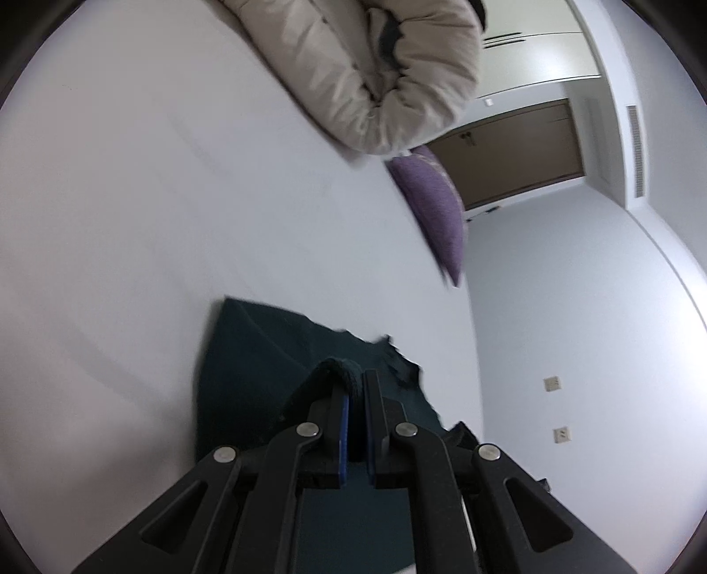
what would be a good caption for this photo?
gripper reaching for dark clothing on a bed
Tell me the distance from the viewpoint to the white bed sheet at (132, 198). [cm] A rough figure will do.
That's 12 centimetres.
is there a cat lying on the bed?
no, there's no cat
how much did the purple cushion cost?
can't tell from the photo
